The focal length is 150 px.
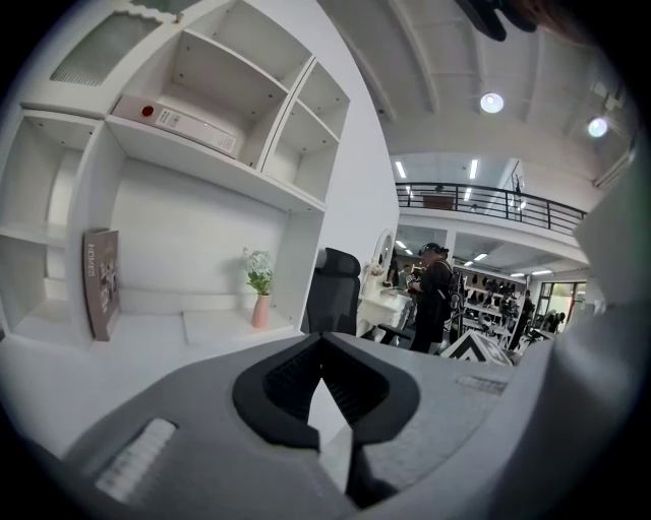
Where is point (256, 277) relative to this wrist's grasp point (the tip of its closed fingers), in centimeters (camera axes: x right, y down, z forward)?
(-24.2, 1.5, 39.1)

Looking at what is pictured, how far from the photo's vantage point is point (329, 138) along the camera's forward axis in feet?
1.803

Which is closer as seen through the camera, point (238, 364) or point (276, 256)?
point (238, 364)

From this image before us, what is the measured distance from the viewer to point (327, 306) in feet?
3.039

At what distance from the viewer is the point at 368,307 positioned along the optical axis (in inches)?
59.55

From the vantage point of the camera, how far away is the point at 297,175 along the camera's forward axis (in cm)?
70.4

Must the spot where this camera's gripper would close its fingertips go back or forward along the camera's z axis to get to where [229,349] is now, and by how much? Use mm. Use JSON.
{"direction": "forward", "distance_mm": 259}

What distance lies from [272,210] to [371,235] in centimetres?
115.7

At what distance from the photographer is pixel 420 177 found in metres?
4.442

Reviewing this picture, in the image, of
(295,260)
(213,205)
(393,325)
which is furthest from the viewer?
(393,325)

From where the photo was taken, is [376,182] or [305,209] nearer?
[305,209]

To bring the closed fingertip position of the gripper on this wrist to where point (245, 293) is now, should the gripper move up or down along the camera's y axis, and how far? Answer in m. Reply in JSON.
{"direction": "down", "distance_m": 0.107}

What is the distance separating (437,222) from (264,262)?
4270 millimetres

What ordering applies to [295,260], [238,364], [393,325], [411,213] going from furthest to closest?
1. [411,213]
2. [393,325]
3. [295,260]
4. [238,364]

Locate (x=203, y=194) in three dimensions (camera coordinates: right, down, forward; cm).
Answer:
(-43.3, -22.8, 44.4)

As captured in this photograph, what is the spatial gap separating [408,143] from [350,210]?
4895mm

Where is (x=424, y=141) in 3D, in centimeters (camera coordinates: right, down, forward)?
(308.8, -361.0, 357.8)

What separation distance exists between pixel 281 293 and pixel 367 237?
109.0 centimetres

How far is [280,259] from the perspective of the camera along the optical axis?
0.728m

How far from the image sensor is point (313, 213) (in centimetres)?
62.6

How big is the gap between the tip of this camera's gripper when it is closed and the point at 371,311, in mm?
1534

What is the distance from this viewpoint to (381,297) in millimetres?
1709

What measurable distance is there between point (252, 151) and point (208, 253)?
1.301 feet

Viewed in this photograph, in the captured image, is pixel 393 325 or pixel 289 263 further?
pixel 393 325

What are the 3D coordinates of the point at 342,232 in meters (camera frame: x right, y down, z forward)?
(0.128, -0.191, 1.118)

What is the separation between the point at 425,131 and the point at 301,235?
5.749 meters

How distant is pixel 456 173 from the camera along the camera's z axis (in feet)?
12.120
